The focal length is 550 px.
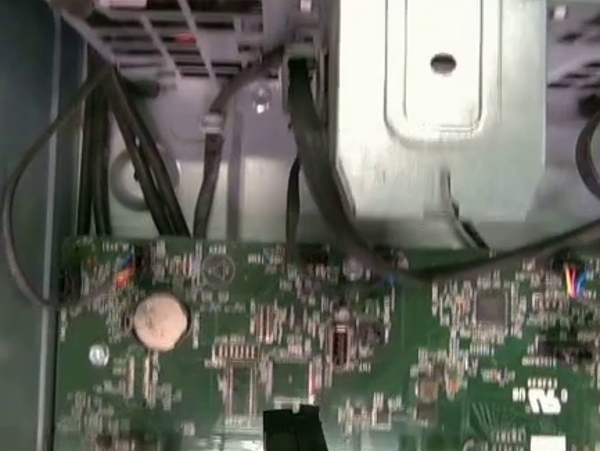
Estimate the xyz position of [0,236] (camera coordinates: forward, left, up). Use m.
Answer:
(0.161, 0.091, -0.003)

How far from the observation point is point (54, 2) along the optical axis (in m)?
0.14

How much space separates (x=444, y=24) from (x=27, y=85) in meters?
0.13

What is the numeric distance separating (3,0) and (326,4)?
0.10 meters

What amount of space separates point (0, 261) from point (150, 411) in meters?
0.08

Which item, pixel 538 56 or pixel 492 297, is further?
pixel 492 297

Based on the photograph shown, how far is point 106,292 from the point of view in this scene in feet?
0.67

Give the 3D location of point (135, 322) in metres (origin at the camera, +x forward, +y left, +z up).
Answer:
(0.199, 0.061, -0.036)

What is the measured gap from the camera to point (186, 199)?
221 millimetres

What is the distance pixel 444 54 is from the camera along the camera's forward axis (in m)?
0.13

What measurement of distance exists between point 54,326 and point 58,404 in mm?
29

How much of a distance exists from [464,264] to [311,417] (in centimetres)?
8.7

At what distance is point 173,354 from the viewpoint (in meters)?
0.20

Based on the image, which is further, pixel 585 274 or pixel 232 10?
pixel 585 274

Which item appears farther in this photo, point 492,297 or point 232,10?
point 492,297

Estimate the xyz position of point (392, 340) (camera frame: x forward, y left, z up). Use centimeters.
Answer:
(21.0, -3.4, -4.3)

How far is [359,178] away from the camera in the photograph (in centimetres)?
12.6

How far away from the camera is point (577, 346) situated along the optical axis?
21.2 cm

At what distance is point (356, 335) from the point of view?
0.21 meters

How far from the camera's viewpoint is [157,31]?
0.16 m

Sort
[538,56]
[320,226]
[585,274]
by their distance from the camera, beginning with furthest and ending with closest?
1. [320,226]
2. [585,274]
3. [538,56]

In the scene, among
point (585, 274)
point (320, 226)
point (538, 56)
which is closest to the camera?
point (538, 56)

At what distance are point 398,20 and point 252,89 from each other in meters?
0.10
